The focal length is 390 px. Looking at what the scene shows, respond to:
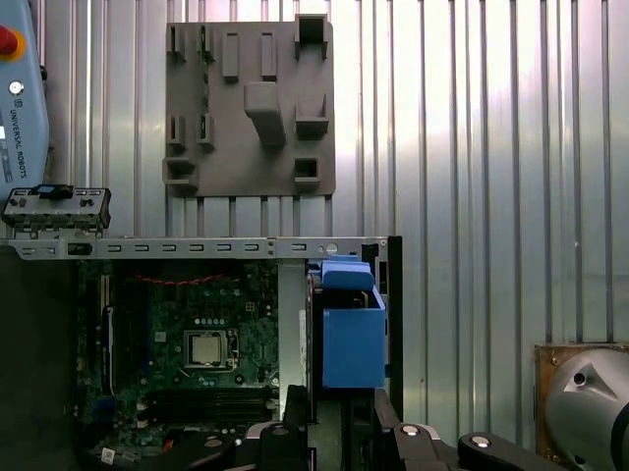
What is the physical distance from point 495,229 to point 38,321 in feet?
1.743

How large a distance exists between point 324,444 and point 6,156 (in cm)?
49.8

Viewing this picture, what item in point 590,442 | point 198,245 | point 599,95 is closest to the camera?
point 198,245

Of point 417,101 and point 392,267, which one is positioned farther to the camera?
point 417,101

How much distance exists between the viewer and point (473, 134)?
490mm

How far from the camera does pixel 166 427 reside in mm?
452

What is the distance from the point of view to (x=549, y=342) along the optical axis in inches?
19.11

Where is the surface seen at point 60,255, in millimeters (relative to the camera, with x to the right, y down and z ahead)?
(-203, 12, 307)

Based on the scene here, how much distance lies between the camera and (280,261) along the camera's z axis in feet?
1.068

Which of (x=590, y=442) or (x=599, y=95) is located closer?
(x=590, y=442)

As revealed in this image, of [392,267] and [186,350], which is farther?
[186,350]

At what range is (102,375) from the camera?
1.297 ft

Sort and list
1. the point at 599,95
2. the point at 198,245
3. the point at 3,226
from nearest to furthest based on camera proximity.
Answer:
1. the point at 198,245
2. the point at 3,226
3. the point at 599,95

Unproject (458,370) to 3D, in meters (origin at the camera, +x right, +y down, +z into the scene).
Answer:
(0.180, 0.163, 0.484)

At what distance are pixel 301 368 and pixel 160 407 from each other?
9.16 inches

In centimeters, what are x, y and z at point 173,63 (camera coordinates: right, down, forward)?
(-17.4, -21.8, 47.5)

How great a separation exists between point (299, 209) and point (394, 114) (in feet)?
0.558

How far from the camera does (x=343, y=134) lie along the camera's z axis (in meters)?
0.486

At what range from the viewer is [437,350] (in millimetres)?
483

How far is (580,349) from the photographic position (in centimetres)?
47.4

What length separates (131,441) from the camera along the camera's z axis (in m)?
0.452

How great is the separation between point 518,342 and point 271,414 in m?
0.318

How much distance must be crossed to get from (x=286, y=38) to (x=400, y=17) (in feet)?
0.490
